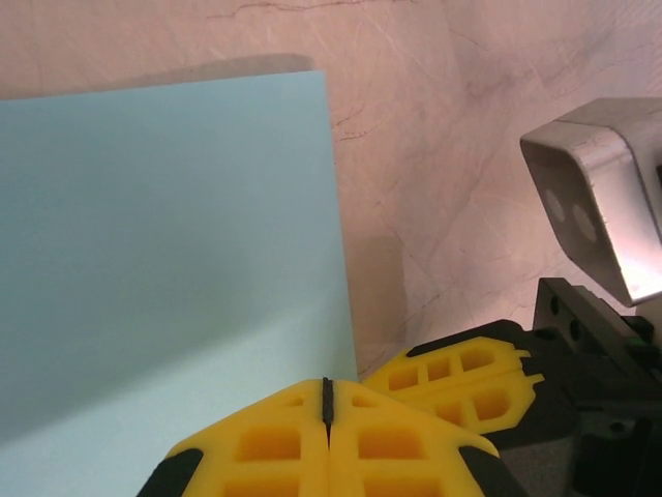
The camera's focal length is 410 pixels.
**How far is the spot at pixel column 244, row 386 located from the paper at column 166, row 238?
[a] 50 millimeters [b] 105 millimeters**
a

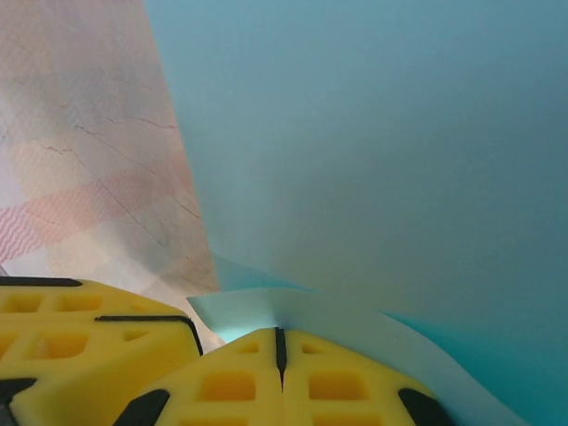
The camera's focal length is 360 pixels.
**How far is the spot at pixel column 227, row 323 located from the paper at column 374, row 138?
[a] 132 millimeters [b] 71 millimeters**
b

